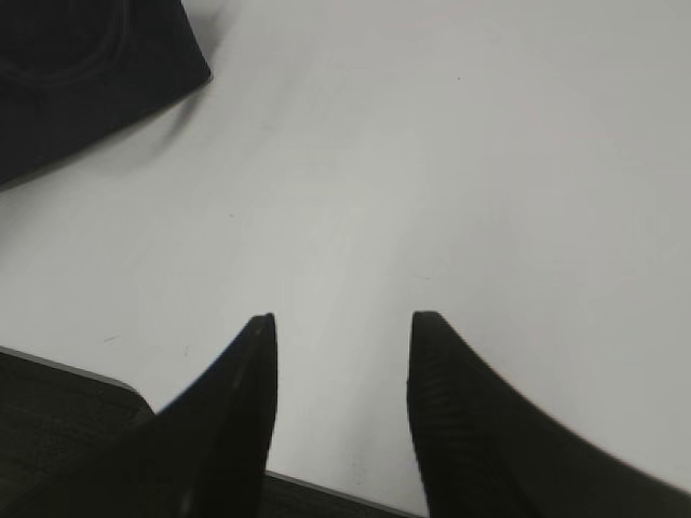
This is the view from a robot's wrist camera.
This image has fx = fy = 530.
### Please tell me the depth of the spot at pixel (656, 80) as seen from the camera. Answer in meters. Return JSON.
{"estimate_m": 0.519}

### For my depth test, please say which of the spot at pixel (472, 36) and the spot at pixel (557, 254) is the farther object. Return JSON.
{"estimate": "spot at pixel (472, 36)"}

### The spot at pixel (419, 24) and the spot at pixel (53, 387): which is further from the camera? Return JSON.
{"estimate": "spot at pixel (419, 24)"}

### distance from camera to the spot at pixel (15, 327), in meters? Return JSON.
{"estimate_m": 0.352}

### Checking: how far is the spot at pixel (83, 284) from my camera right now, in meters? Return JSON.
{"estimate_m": 0.372}

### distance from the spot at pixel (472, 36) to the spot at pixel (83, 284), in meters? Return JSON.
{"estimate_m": 0.432}

